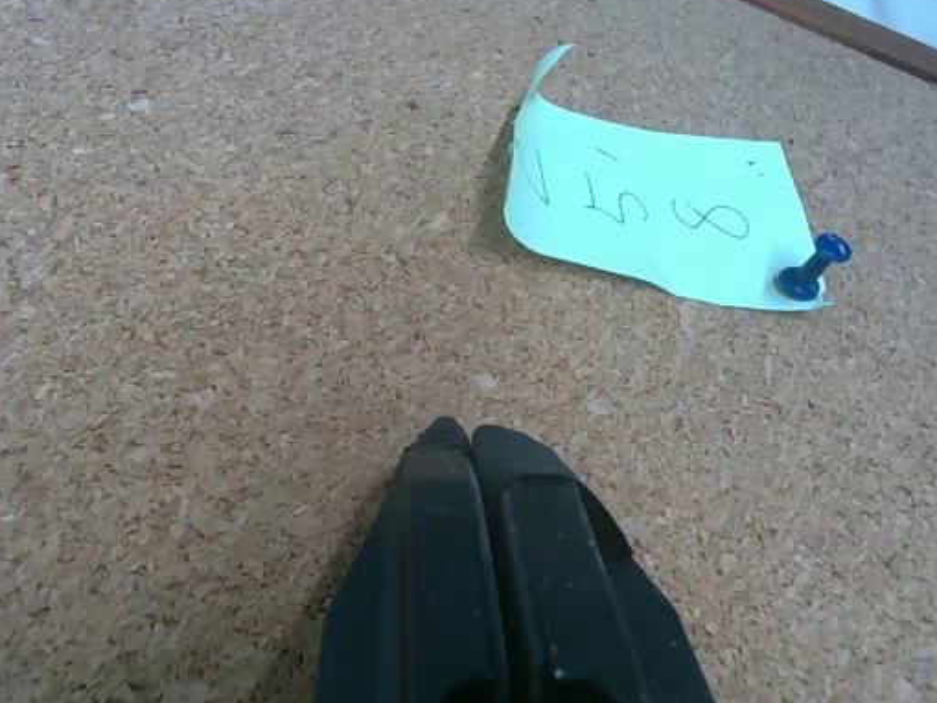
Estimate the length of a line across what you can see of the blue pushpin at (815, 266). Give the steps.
Real span ≈ 1.4 cm
Edges: (787, 295), (843, 239)
Span in pixels = √((843 − 787)² + (295 − 239)²) = 79 px
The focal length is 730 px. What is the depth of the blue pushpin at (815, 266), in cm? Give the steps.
Distance from the camera = focal length × real span ÷ span in pixels = 730 × 1.4 ÷ 79 = 12.9 cm
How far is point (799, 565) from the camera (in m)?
0.110
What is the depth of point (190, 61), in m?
0.149
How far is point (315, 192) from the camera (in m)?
0.135
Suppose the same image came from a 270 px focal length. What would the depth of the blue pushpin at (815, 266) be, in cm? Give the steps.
Distance from the camera = focal length × real span ÷ span in pixels = 270 × 1.4 ÷ 79 = 4.8 cm
